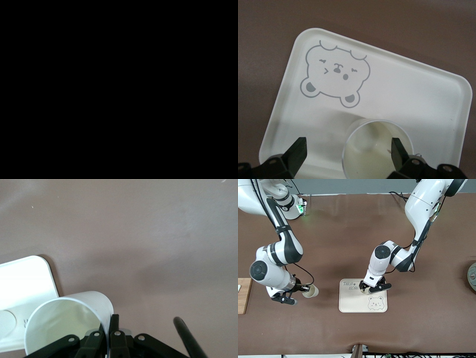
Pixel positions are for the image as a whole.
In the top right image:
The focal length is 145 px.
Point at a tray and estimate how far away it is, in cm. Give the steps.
Pixel: (416, 92)
Edges: (277, 93), (461, 153)
Size in the image = √((461 − 277)² + (153 − 93)²) = 194 px
True size ≈ 31.2 cm
Depth = focal length × true size ÷ size in the image = 145 × 31.2 ÷ 194 = 23.3 cm
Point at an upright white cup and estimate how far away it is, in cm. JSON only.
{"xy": [377, 149], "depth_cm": 22.2}
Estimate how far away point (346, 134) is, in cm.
22.4
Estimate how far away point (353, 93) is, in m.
0.229
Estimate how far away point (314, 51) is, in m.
0.223
